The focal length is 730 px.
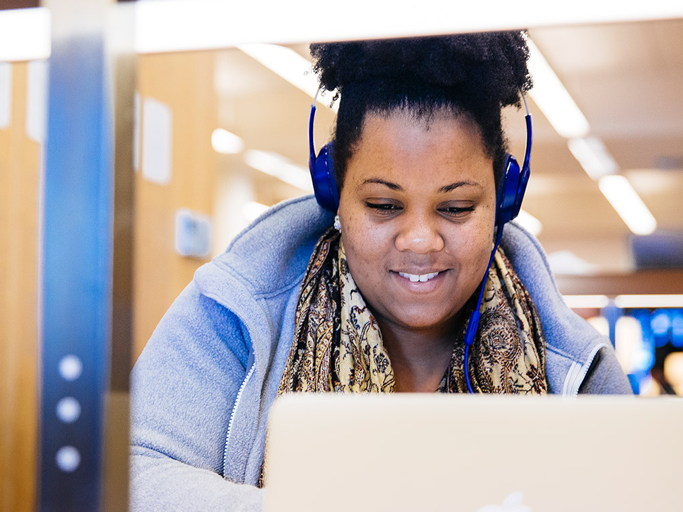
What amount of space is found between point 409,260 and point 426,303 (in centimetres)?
8

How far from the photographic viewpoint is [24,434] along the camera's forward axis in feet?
7.62

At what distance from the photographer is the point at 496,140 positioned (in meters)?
1.17

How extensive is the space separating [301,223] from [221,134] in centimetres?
359

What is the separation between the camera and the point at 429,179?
109cm

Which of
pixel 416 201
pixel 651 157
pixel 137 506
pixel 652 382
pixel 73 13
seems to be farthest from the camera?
pixel 651 157

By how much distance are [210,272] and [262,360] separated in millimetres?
157

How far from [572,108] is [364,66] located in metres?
3.87

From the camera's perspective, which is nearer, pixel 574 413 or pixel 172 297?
pixel 574 413

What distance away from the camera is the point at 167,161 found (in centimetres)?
311

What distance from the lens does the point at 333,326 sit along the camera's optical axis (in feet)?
3.99

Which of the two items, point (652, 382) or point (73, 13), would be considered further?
point (652, 382)

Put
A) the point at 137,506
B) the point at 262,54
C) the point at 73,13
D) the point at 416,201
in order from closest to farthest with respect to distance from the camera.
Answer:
the point at 73,13, the point at 137,506, the point at 416,201, the point at 262,54

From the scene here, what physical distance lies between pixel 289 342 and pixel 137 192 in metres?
0.70

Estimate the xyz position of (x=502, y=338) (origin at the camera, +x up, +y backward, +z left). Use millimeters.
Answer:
(-143, -1260, -281)

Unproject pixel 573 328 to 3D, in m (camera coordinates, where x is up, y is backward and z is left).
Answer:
(-0.13, -1.28, -0.41)

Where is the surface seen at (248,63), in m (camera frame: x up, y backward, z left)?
(1.07, -4.04, 0.52)

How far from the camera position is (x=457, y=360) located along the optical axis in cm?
124

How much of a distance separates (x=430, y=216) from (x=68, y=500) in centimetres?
73

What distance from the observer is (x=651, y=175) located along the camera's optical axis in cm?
590

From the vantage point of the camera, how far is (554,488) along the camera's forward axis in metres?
0.54

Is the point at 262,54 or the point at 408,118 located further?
the point at 262,54

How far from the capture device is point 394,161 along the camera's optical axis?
1.10 metres
